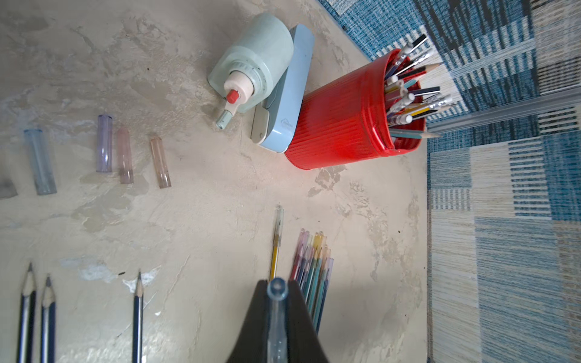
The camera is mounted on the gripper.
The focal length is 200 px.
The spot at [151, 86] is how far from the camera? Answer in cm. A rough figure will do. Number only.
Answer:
20
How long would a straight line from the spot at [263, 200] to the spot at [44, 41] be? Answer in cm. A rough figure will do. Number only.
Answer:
23
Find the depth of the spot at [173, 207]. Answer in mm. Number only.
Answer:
204
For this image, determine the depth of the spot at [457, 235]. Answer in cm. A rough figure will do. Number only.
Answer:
62
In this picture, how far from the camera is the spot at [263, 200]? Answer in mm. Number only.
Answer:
268
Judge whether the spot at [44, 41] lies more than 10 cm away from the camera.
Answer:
Yes
